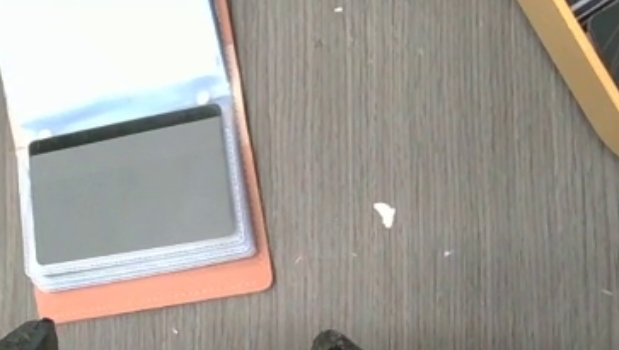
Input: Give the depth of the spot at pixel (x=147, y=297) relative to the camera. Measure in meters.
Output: 0.295 m.
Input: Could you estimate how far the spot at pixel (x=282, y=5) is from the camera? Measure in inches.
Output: 12.1 in.
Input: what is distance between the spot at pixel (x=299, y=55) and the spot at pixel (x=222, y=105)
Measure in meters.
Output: 0.037 m.
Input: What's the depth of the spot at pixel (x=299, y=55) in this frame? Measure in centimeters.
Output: 30.5 cm.
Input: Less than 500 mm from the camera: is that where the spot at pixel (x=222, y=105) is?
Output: Yep.
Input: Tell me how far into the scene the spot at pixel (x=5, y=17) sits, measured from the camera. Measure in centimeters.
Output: 30.3 cm.
